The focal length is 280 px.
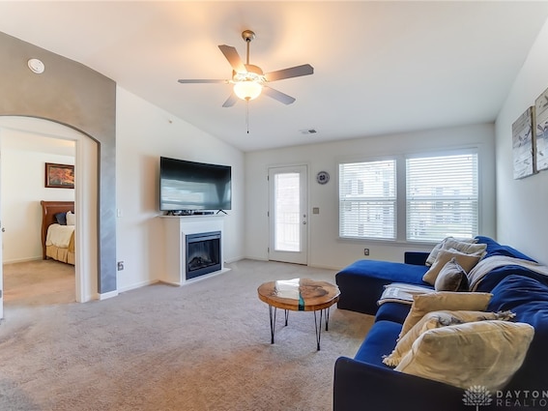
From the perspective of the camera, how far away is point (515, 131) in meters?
2.98

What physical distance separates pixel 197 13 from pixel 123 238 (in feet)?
9.98

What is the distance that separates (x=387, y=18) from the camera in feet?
7.51

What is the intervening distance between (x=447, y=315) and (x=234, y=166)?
17.0 feet

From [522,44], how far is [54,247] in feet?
25.2

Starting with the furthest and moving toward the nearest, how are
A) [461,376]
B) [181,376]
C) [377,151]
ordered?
[377,151] → [181,376] → [461,376]

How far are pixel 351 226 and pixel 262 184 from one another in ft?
6.78

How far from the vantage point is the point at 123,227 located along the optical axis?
3949 millimetres

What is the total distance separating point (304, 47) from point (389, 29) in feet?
2.41

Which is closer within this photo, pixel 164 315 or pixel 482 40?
pixel 482 40

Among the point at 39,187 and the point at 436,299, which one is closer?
the point at 436,299

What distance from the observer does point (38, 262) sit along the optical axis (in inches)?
220

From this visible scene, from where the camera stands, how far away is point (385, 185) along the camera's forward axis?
4.93 m

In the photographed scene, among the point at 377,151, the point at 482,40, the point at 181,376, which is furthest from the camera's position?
the point at 377,151

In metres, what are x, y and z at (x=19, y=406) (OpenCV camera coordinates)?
(-1.58, 1.25, 1.67)

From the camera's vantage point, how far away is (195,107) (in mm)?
4266

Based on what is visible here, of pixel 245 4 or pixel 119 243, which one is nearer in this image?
pixel 245 4

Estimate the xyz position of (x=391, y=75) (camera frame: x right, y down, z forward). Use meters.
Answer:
(1.26, -1.40, 3.10)

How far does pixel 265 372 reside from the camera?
6.83ft

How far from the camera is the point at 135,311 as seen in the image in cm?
319

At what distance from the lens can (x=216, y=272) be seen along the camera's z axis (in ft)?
16.3

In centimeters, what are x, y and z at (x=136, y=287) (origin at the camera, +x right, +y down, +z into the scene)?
(-205, 122, 409)

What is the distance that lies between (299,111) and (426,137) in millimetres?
2134
